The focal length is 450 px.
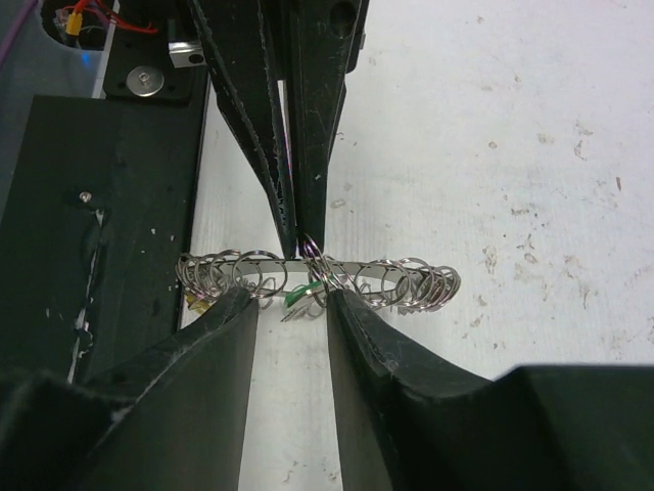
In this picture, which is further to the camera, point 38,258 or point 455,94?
point 455,94

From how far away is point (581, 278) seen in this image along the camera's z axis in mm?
350

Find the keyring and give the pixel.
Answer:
(380, 274)

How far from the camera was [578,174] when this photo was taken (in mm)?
381

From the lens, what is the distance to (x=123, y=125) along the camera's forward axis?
34.0 cm

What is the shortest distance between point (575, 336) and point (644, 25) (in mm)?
330

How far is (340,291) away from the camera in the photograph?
0.14 m

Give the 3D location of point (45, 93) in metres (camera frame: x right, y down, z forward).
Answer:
(-0.228, -0.123, 0.342)

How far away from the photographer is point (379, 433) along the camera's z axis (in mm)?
67

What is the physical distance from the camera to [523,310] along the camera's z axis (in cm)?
33.5

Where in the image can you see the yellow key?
[194,301]

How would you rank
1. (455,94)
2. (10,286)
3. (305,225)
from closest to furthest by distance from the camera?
(305,225) → (10,286) → (455,94)

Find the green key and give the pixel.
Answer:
(297, 298)

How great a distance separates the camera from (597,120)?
40.3cm

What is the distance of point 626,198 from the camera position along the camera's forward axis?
379 millimetres

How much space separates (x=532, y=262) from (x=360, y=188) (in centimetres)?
14.4

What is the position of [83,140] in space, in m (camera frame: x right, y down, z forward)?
(-0.190, -0.081, 0.332)

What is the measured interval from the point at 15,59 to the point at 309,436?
0.38 m

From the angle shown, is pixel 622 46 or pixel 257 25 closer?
pixel 257 25

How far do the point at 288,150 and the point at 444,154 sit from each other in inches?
9.85
